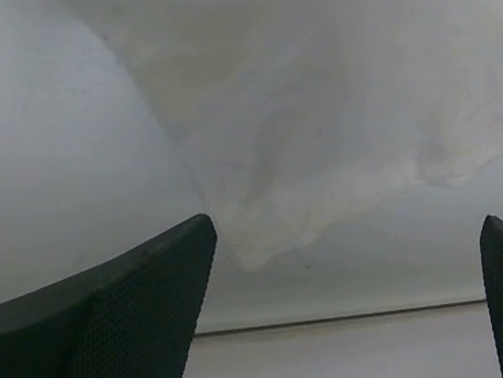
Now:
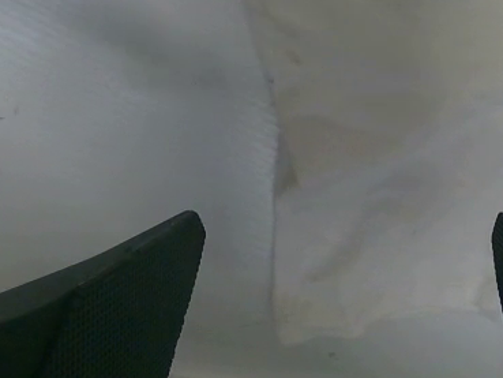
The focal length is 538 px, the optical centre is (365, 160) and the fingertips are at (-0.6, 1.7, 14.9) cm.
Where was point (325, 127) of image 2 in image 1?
[178, 62]
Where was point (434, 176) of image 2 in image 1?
[317, 72]
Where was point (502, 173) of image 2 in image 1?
[384, 47]
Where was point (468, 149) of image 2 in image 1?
[337, 35]
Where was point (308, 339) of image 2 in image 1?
[268, 258]
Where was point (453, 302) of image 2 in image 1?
[397, 183]
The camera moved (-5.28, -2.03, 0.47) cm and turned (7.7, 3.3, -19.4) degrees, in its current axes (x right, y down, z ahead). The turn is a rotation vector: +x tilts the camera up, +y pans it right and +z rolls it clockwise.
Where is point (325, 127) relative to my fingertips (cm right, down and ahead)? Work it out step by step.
Match in image 1: (178, 62)
Lens distortion: small
With the camera's turn undone = (178, 62) rotated by (-7.7, -3.3, 19.4) degrees = (179, 72)
Shift in x = 179 − 325 = -146 px
Pixels from centre = 179 − 365 = -186 px
Depth = (focal length × move right − pixels from centre × move ahead) ÷ shift = (538 × (-5.28) − (-186) × 0.47) ÷ (-146) = (-2840.64 − (-87.42)) ÷ (-146) = -2753.22 ÷ (-146) = 18.9 cm
Right of the camera = (x − centre x) × depth ÷ focal length = (325 − 365) × 18.9 ÷ 538 = -1.4 cm
Down from the camera = (y − centre y) × depth ÷ focal length = (127 − 160) × 18.9 ÷ 538 = -1.2 cm
From the fingertips = (right, down, depth) − fingertips = (-1.4, -1.2, 18.9) − (-0.6, 1.7, 14.9) = (-0.8, -2.9, 4.0) cm
Between the fingers? no
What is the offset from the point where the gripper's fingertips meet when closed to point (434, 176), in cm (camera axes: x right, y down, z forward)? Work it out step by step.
Match in image 1: (317, 72)
Lens distortion: small
With the camera's turn undone = (317, 72) rotated by (-7.7, -3.3, 19.4) degrees = (307, 127)
Shift in x = 307 − 434 = -127 px
Pixels from centre = 307 − 365 = -58 px
Depth = (focal length × move right − pixels from centre × move ahead) ÷ shift = (538 × (-5.28) − (-58) × 0.47) ÷ (-127) = (-2840.64 − (-27.26)) ÷ (-127) = -2813.38 ÷ (-127) = 22.2 cm
Right of the camera = (x − centre x) × depth ÷ focal length = (434 − 365) × 22.2 ÷ 538 = 2.8 cm
Down from the camera = (y − centre y) × depth ÷ focal length = (176 − 160) × 22.2 ÷ 538 = 0.7 cm
From the fingertips = (right, down, depth) − fingertips = (2.8, 0.7, 22.2) − (-0.6, 1.7, 14.9) = (3.4, -1.0, 7.3) cm
Between the fingers? no
